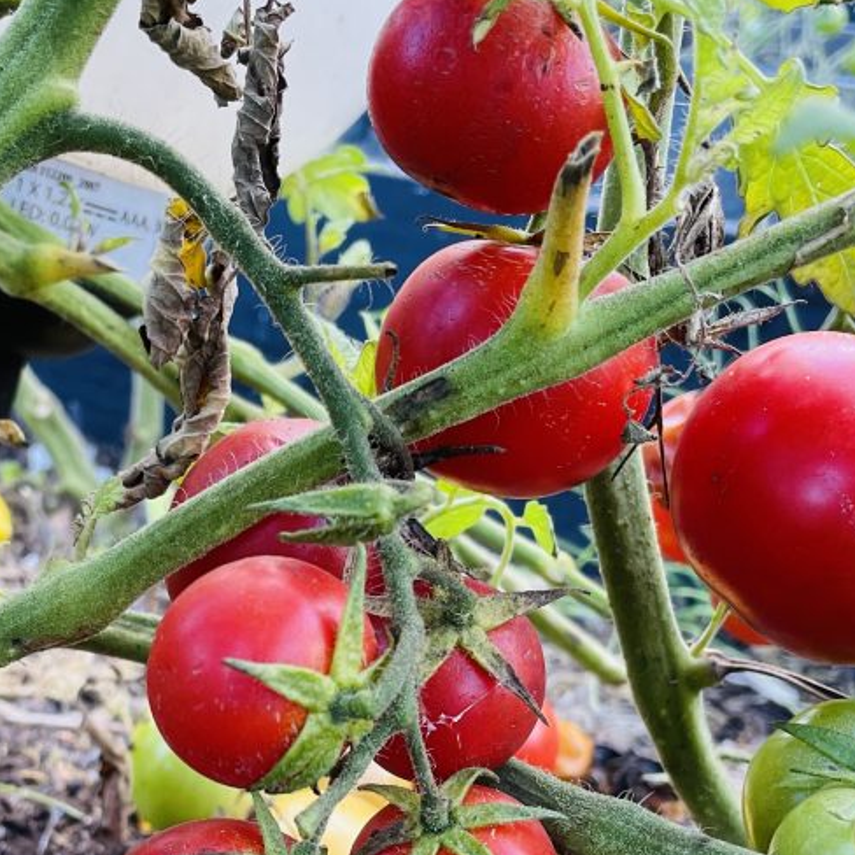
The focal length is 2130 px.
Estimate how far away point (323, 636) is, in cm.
32.9
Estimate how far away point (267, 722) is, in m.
0.325
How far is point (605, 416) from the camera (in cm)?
36.5
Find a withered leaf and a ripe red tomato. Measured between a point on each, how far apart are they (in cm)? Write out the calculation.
Withered leaf: at (261, 116), depth: about 35.5 cm
Ripe red tomato: at (838, 500), depth: about 37.3 cm
Offset across the image: about 11.8 cm
Depth offset = 37.3 - 35.5 = 1.8 cm
Total distance = sqrt(offset across the image^2 + depth offset^2) = sqrt(11.8^2 + 1.8^2) = 11.9 cm
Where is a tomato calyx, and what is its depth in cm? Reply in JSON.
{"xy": [445, 833], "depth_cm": 35.6}
